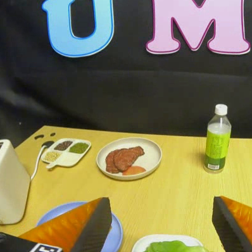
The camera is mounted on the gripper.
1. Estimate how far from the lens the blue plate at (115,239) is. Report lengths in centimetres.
37cm
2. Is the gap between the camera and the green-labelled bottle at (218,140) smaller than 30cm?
no
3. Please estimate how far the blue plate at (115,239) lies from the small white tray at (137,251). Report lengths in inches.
2in
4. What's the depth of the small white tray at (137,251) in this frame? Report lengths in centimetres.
34cm
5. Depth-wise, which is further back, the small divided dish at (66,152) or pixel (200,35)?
the small divided dish at (66,152)
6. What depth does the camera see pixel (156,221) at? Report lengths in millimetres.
410mm
